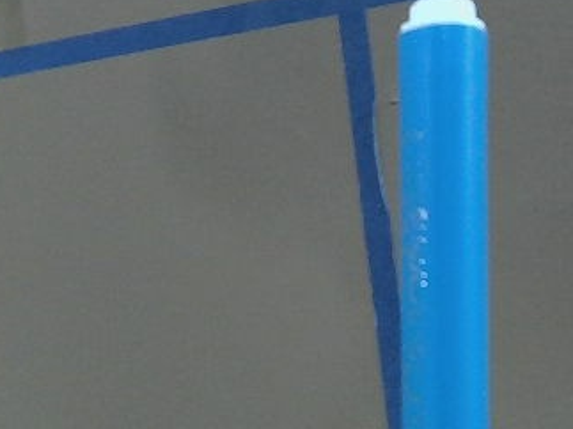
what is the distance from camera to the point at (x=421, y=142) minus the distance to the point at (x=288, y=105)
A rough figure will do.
-0.17 m
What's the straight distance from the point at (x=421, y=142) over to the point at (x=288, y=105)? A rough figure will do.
0.17 m
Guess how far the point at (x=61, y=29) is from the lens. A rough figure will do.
0.32 m
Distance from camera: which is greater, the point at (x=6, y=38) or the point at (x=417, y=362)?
the point at (x=6, y=38)
